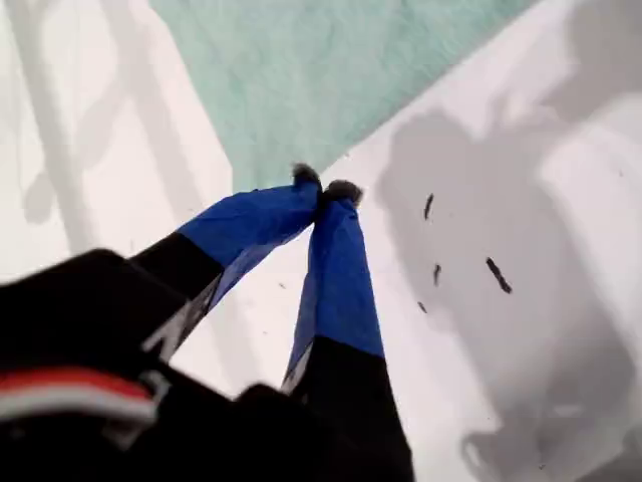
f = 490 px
Prompt: Report the depth value at point <532, 52>. Roughly is fine.
Response: 196 mm.

Prompt: Which is at a greater distance from the camera, point <206, 174> or point <607, 244>?
Response: Point <206, 174>.

Prompt: How far back from the lens is point <603, 269>? Roughly is fine.
Response: 190 mm.

Prompt: Estimate how far from the lens point <329, 136> is. Roughly is fine.
Response: 259 mm.

